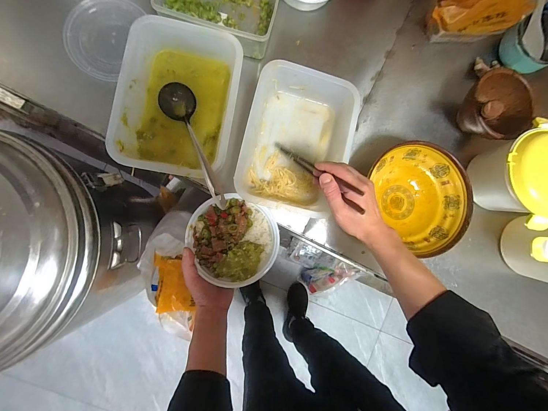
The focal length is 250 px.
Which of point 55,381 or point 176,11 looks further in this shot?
point 55,381

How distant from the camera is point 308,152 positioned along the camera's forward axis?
0.555 metres

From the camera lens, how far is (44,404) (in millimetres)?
1176

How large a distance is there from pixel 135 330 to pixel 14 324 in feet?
3.035

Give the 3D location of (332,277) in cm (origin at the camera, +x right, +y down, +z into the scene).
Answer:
(27.8, 34.5, 120.3)

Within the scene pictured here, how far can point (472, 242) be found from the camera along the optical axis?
23.46 inches

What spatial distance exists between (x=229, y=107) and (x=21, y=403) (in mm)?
1710

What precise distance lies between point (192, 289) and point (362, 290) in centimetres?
110.3

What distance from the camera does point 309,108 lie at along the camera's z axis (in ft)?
1.835

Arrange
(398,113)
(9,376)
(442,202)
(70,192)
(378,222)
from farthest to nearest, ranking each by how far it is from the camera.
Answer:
(9,376) → (398,113) → (442,202) → (70,192) → (378,222)

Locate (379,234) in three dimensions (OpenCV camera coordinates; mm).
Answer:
(156, 43, 373)

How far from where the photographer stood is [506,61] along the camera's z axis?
0.619 metres

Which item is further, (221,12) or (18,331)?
(221,12)

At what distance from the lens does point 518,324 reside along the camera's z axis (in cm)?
61.5

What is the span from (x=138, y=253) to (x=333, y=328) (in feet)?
3.650

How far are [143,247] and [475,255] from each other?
0.797m

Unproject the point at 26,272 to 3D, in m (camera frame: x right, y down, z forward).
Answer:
(-0.384, 0.105, 0.391)

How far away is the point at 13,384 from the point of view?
3.804 ft

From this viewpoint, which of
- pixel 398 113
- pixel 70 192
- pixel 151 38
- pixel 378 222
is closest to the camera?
pixel 378 222

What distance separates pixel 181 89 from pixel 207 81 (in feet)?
0.205

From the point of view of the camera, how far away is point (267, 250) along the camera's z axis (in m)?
0.479

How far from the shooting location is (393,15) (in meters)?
0.638

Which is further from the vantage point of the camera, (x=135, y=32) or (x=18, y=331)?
(x=135, y=32)
